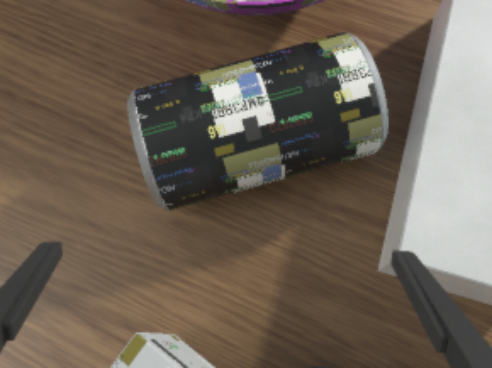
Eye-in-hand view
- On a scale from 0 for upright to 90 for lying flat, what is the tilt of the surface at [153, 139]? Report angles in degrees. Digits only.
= 76
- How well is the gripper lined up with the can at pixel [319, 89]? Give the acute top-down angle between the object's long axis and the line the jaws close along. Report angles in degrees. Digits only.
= 16
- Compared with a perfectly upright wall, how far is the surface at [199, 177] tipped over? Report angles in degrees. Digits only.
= 33
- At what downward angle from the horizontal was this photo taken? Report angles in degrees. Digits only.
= 74
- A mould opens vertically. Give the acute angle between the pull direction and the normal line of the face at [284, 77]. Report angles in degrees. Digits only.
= 10
